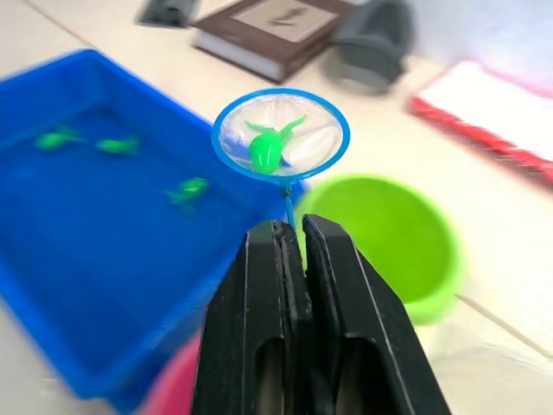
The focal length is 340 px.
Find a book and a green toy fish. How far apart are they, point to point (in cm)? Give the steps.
Book: at (270, 38), depth: about 49.0 cm
Green toy fish: at (127, 146), depth: about 35.5 cm
Offset across the image: about 23.3 cm
Depth offset = 49.0 - 35.5 = 13.5 cm
Distance = sqrt(offset across the image^2 + depth offset^2) = sqrt(23.3^2 + 13.5^2) = 26.9 cm
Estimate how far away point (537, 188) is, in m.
0.389
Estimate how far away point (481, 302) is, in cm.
29.3
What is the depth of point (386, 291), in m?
0.065
